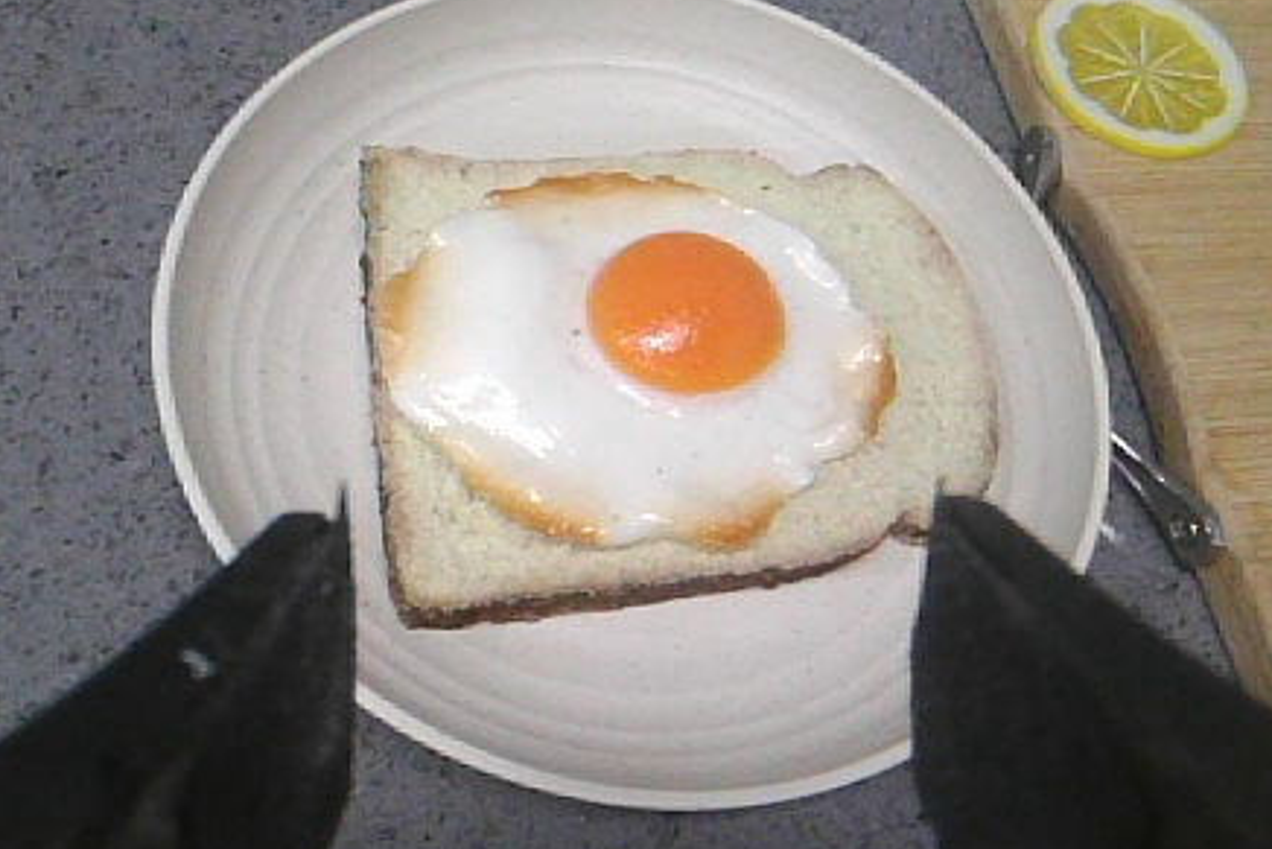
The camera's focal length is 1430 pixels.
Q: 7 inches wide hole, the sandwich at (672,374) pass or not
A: yes
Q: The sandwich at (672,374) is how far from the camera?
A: 29.1 centimeters
